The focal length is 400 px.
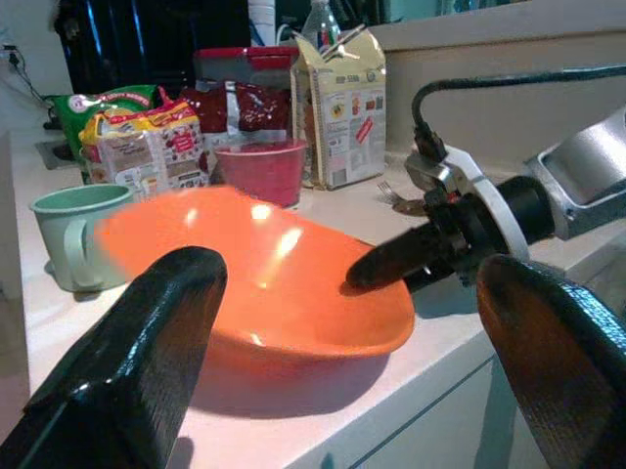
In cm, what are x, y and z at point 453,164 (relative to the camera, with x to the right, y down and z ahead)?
(9.5, -4.9, 27.8)

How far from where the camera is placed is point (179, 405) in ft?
0.254

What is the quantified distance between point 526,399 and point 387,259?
19.2 cm

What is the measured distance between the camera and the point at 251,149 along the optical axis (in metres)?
0.583

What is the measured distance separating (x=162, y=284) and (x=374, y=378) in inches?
7.51

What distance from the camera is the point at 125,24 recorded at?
0.598m

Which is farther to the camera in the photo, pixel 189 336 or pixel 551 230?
pixel 551 230

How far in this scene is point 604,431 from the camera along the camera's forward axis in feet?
0.200

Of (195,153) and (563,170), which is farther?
(195,153)

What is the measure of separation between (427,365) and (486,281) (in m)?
0.166

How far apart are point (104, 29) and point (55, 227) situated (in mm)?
419

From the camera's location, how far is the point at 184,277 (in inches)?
3.13

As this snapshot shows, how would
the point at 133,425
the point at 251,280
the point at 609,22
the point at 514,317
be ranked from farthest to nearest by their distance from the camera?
the point at 609,22 > the point at 251,280 > the point at 514,317 > the point at 133,425

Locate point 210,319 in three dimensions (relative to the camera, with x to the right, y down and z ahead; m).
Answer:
(-0.025, 0.020, 0.093)

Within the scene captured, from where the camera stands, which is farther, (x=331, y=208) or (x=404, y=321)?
(x=331, y=208)

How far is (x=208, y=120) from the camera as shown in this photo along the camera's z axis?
0.572 meters

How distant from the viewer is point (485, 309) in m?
0.099

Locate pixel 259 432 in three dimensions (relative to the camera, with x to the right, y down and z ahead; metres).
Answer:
(-0.030, 0.102, 0.205)

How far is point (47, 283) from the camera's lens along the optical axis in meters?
0.373

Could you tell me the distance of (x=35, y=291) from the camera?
0.361 meters

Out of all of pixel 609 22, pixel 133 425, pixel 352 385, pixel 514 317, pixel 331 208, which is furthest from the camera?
pixel 331 208

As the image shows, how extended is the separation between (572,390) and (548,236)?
0.226 meters

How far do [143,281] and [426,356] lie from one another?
0.711 feet
